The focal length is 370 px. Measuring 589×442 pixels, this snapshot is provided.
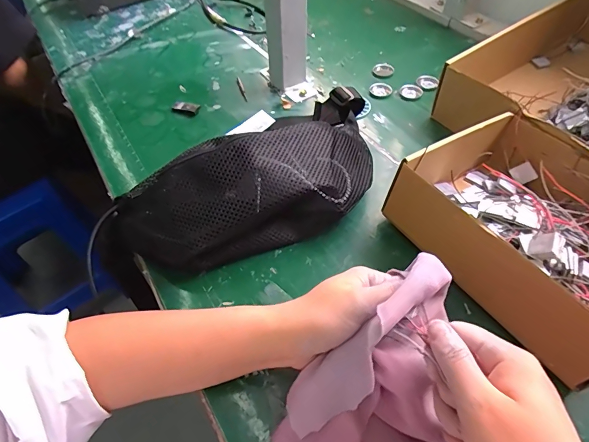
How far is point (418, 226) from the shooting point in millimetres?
347

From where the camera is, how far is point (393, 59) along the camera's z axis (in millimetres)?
618

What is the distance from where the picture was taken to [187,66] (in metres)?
0.600

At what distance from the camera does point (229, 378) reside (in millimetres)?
283

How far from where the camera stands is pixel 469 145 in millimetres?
402

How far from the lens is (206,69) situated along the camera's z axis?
1.942ft

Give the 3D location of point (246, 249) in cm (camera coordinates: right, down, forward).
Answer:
(-4.8, 2.8, 36.1)

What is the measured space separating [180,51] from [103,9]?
25.9 cm

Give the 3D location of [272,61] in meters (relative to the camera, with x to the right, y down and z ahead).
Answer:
(-0.032, -0.228, 0.532)

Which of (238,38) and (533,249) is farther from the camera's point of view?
(238,38)

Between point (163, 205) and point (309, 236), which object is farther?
point (309, 236)

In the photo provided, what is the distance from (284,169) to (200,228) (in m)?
0.093

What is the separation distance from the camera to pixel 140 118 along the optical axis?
1.646 ft

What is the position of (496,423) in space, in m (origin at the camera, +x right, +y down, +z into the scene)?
(0.093, 0.094, 0.180)

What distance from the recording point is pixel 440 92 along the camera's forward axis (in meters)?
0.486

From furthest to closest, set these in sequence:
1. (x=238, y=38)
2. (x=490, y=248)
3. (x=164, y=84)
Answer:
(x=238, y=38) → (x=164, y=84) → (x=490, y=248)

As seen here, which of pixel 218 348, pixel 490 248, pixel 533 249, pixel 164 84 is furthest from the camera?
pixel 164 84

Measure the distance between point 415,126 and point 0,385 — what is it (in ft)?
1.676

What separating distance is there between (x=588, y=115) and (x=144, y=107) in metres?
0.560

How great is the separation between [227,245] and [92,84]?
418mm

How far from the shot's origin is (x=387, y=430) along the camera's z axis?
270mm

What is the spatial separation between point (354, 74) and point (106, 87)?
391 millimetres

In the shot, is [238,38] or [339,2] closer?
[238,38]
